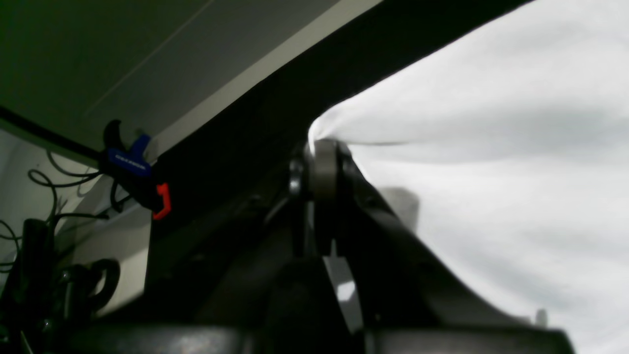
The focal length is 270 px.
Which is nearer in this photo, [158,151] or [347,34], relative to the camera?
[347,34]

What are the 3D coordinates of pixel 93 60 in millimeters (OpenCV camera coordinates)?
(-309, -163, 359)

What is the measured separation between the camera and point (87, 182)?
56.5 cm

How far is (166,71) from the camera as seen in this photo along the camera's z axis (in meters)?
0.393

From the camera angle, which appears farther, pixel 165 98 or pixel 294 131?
pixel 165 98

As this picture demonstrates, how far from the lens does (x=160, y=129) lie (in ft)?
1.538

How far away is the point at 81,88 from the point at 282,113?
31.1 cm

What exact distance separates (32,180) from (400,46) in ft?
3.320

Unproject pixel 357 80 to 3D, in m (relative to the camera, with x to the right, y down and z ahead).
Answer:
(0.041, -0.109, 0.291)

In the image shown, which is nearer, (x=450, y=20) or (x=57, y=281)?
(x=450, y=20)

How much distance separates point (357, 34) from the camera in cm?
31.9

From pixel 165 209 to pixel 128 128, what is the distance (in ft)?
0.613

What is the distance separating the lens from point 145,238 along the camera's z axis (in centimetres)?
38.6

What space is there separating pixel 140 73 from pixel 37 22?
114 mm

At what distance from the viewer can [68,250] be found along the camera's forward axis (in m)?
0.504

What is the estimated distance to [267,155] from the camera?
32.0cm

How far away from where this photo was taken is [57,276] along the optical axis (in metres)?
0.378

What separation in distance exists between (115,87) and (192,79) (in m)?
0.111

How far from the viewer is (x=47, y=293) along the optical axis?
0.365 meters

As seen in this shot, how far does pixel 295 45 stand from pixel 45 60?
1.086 ft

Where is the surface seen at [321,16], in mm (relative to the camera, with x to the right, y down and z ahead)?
(3, -225, 368)
